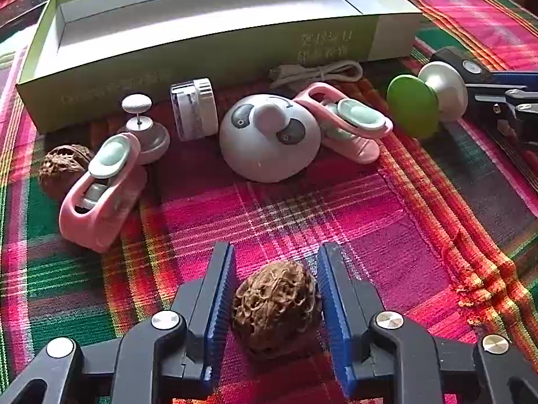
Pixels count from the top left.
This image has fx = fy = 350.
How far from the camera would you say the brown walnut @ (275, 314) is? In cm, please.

9.1 centimeters

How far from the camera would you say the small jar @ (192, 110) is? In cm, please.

15.0 centimeters

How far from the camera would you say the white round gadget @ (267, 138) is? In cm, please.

14.6 centimeters

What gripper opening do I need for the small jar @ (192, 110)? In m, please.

0.018 meters

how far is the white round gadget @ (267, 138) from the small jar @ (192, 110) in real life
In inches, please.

1.4 inches

